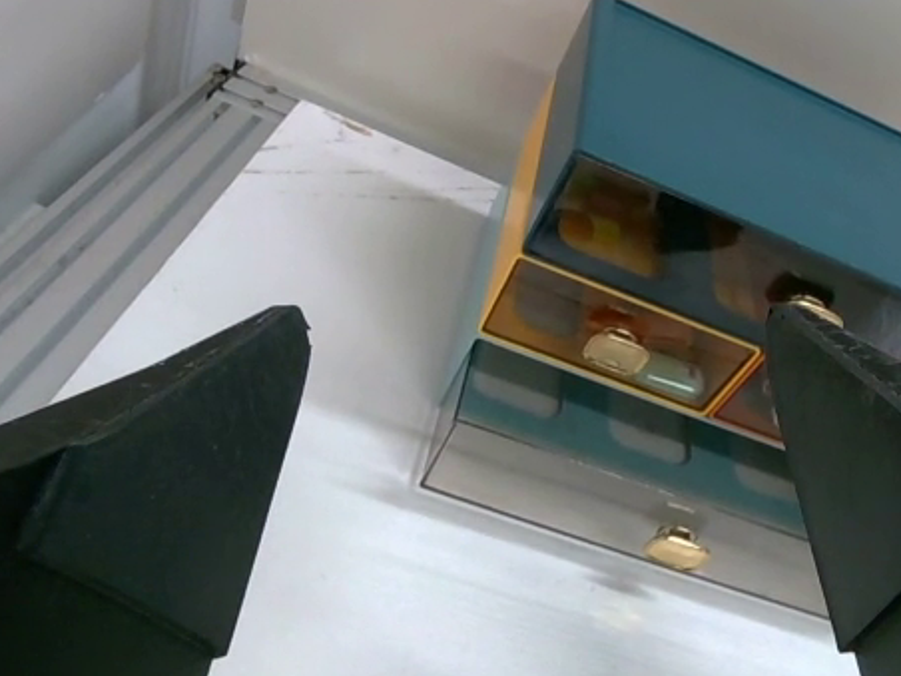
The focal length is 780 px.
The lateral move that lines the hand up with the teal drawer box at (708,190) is 3.4 in to the right.
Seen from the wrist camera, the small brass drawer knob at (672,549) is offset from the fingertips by 2.9 in to the right.
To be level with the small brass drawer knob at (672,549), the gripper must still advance 2.7 in.
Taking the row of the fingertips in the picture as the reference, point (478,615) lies below it.
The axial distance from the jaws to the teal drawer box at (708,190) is 8.2 in.
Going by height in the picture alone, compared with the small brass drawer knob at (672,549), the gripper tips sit higher.
